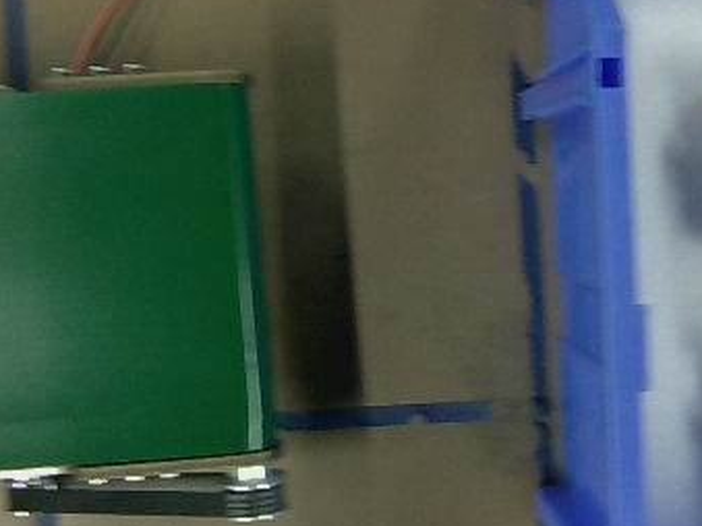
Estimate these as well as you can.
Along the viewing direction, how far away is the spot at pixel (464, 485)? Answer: about 47.1 cm
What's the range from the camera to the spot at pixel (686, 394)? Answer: about 43.7 cm
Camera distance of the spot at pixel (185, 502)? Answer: about 40.1 cm
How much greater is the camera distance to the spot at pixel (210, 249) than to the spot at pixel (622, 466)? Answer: about 6.4 cm
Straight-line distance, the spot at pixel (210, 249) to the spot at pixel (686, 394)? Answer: about 22.6 cm
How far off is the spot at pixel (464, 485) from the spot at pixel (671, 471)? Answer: about 9.8 cm
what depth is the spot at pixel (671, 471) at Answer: about 43.9 cm
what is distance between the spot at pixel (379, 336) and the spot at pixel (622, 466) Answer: about 16.1 cm
